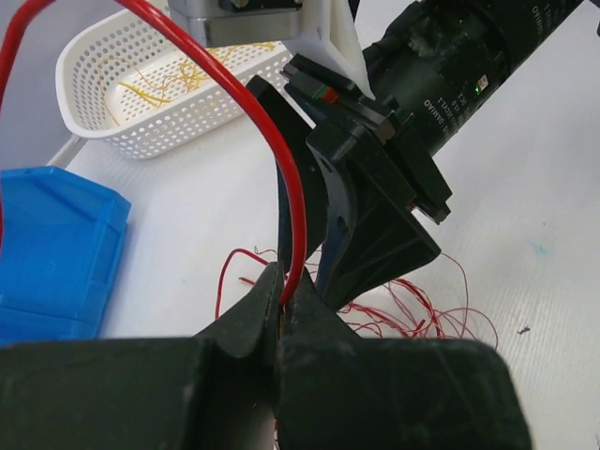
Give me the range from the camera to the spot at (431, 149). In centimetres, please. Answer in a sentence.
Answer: The spot at (431, 149) lies at roughly 16.7 centimetres from the camera.
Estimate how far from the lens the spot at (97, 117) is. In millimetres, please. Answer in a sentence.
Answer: The spot at (97, 117) sits 529 millimetres from the camera.
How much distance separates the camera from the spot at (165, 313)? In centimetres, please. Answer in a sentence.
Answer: The estimated depth of the spot at (165, 313) from the camera is 41.1 centimetres.
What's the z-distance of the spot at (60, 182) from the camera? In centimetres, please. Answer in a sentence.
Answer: The distance from the camera to the spot at (60, 182) is 39.8 centimetres.
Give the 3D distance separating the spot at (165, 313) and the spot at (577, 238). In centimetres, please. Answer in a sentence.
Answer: The vector from the spot at (165, 313) to the spot at (577, 238) has a length of 44.0 centimetres.
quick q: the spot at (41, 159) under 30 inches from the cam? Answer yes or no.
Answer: yes
